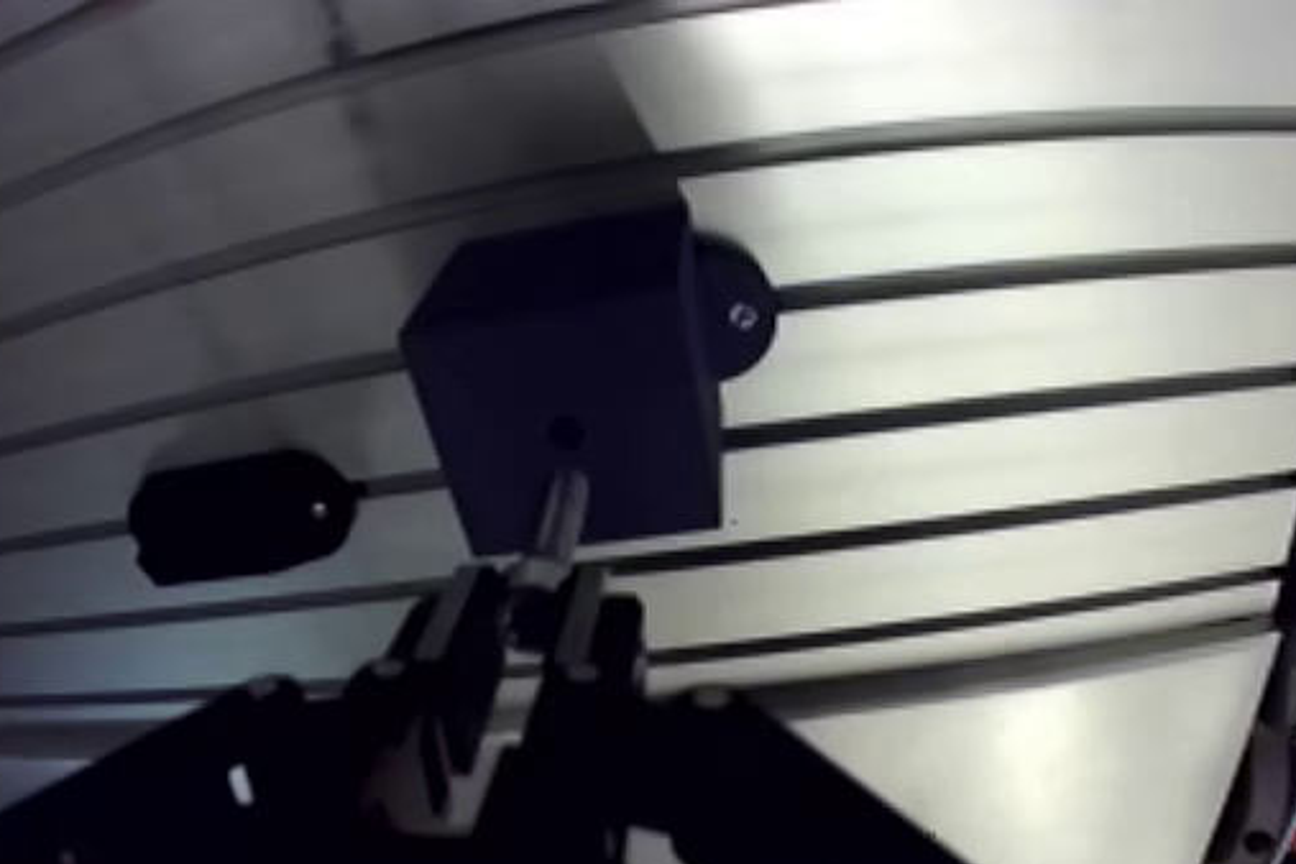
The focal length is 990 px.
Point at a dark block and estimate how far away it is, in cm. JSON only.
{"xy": [566, 382], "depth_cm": 25.1}
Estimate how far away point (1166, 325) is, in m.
0.313
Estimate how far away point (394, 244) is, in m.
0.298
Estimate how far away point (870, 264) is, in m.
0.303
